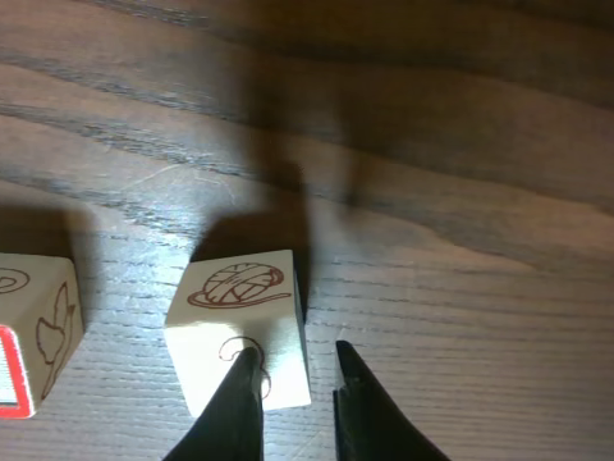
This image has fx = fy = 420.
**I'd like the distance from the camera to the spot at (x=329, y=346).
1: 262 mm
2: 134 mm**
2

**distance from the spot at (x=246, y=279) to the spot at (x=59, y=379)?
1: 315 mm
2: 618 mm
3: 82 mm
4: 160 mm**
3

**Need to know how much deeper the spot at (x=550, y=220) is than the spot at (x=251, y=333). Give it in mm.**
25 mm

**Straight-line distance, the spot at (x=441, y=129) to the spot at (x=329, y=346)?
1: 41 mm
2: 73 mm
3: 132 mm
4: 23 mm**
2

**what is distance of the spot at (x=441, y=129) to the camera
1: 193 mm
2: 350 mm
3: 106 mm**
3

**What's the distance from my viewpoint to the spot at (x=246, y=279)?
1: 345 mm
2: 106 mm
3: 157 mm
4: 233 mm**
2

**How far is the spot at (x=59, y=379) from where the picture was taken?
1: 64 mm
2: 134 mm
3: 279 mm**
2

